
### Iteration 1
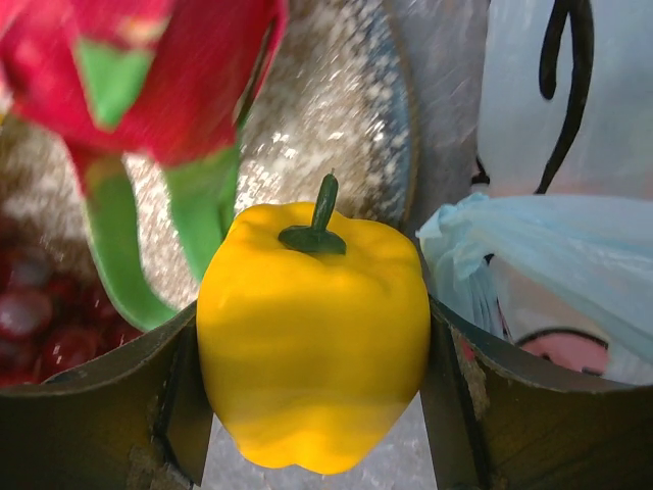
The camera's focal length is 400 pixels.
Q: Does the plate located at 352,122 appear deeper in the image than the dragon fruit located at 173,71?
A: Yes.
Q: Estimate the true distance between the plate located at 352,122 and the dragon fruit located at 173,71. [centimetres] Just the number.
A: 8.1
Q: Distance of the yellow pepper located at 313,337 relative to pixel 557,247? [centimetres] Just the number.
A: 8.8

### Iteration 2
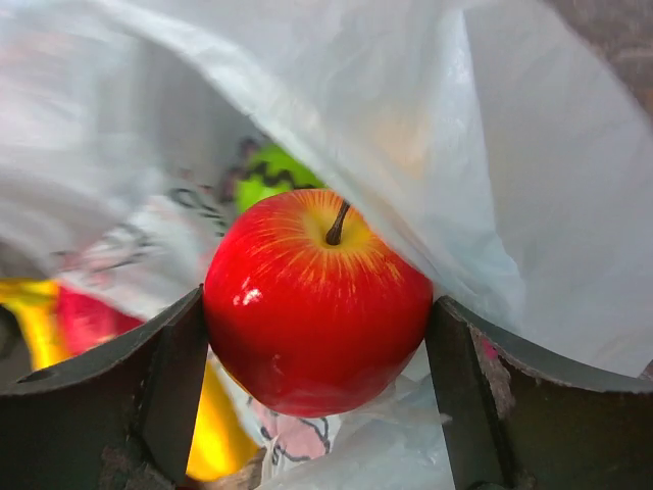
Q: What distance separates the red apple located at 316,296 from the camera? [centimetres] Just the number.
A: 11.2
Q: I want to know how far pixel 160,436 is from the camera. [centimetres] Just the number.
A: 9.9

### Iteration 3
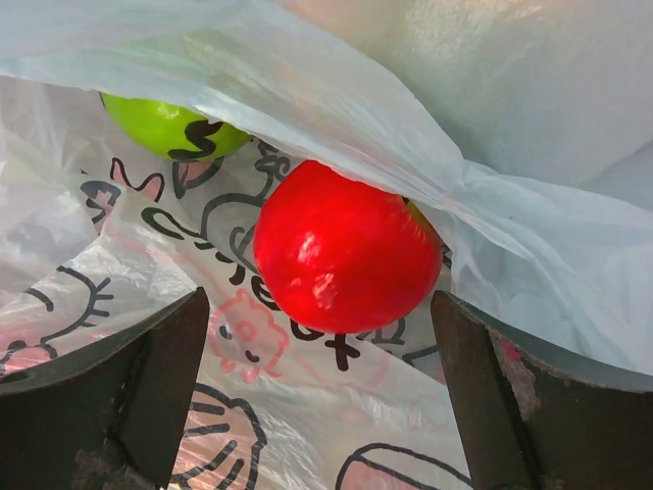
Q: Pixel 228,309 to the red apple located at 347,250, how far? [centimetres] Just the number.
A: 6.3
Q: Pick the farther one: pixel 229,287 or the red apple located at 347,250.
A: pixel 229,287
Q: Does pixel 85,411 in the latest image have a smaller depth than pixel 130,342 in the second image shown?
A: Yes.

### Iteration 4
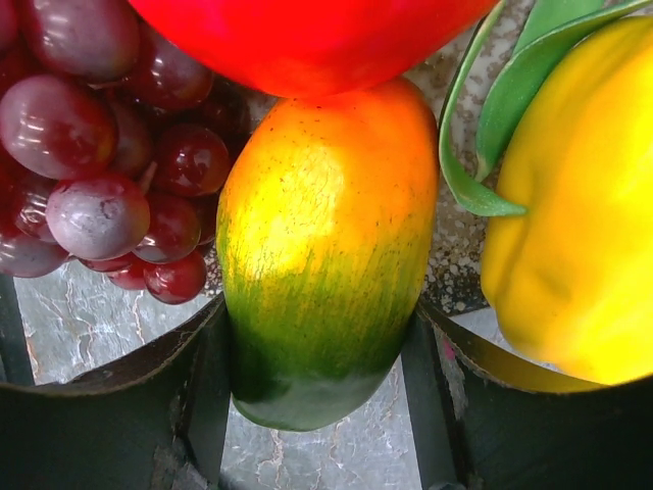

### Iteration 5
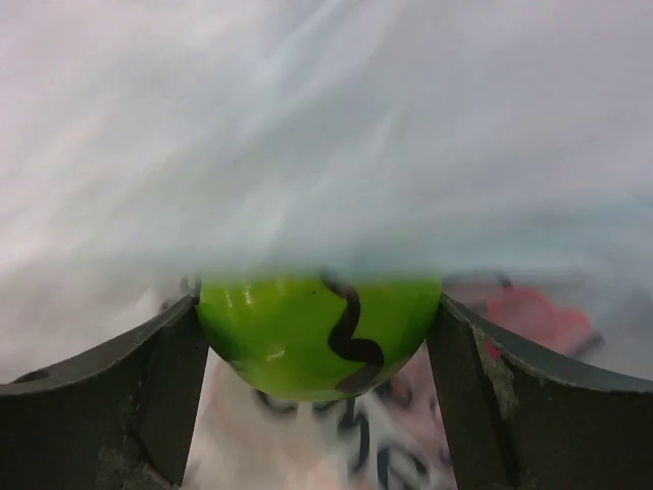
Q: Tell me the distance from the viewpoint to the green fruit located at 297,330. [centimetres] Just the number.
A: 10.5
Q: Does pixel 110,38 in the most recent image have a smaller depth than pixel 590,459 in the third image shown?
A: No.
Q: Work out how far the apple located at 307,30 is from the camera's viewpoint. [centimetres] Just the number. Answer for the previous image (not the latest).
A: 6.3
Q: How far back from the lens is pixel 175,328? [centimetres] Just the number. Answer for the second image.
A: 10.9
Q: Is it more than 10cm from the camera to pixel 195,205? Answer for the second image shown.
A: Yes.
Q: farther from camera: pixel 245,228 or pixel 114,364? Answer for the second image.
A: pixel 245,228
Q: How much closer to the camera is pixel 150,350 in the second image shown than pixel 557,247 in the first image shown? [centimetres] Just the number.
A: 3.6
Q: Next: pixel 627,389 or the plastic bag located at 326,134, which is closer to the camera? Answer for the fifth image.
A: pixel 627,389
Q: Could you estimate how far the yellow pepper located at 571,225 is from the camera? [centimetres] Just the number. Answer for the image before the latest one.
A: 8.9
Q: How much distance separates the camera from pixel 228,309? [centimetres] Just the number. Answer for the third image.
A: 17.4
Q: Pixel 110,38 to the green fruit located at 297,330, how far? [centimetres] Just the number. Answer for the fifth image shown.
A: 25.5
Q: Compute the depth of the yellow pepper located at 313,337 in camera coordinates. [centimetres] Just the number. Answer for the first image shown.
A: 10.1
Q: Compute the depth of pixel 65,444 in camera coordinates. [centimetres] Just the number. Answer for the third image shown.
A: 6.7
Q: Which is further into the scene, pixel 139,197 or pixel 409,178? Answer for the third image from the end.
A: pixel 139,197
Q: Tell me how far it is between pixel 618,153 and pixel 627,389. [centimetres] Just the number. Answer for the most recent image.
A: 15.4
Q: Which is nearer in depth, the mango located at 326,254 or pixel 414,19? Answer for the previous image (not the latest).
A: pixel 414,19
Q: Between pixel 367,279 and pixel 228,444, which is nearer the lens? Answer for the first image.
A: pixel 367,279
